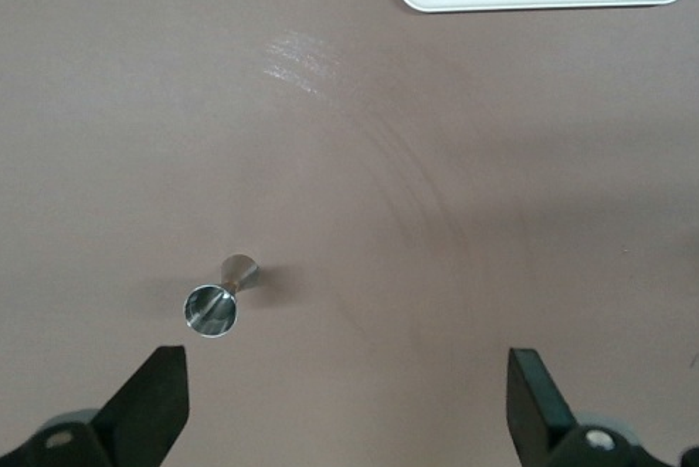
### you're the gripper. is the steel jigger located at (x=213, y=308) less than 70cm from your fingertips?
Yes

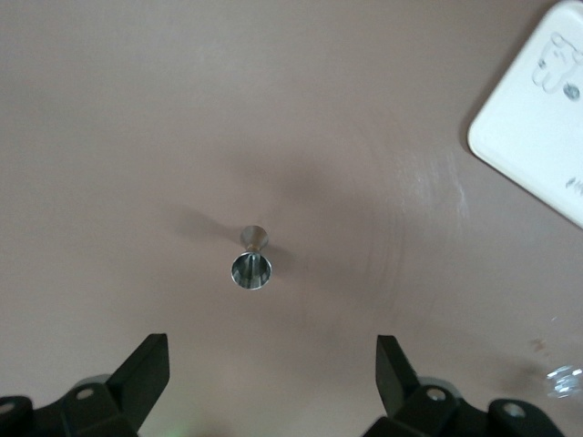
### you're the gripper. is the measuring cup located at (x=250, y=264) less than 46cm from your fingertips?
Yes

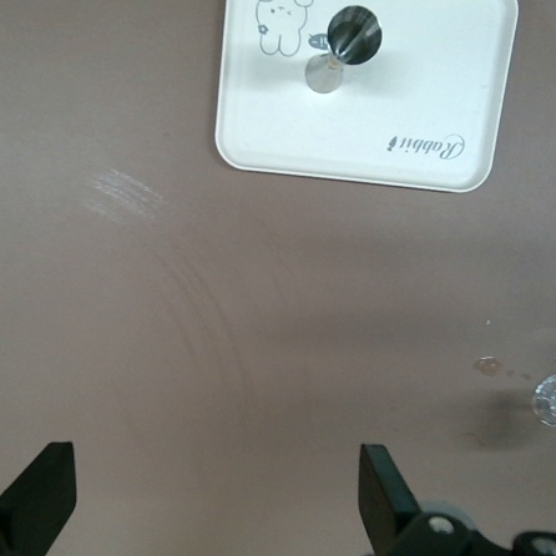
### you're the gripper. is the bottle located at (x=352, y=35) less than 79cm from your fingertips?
Yes

